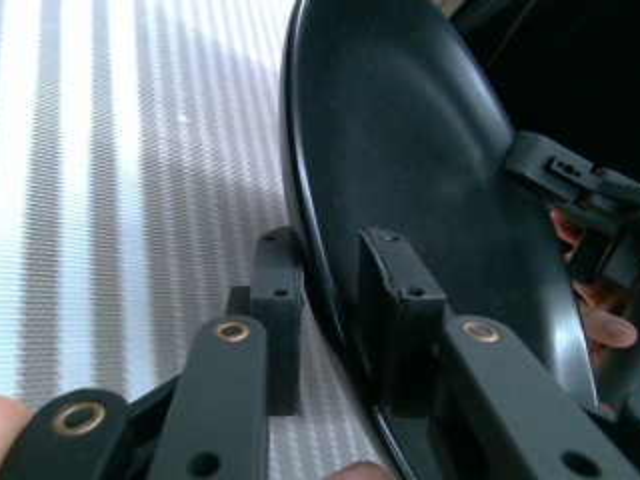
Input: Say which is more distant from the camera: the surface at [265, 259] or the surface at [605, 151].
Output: The surface at [605, 151].
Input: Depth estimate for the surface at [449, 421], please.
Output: 7.3 cm.
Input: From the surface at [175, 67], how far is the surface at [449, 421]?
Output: 22.9 cm.
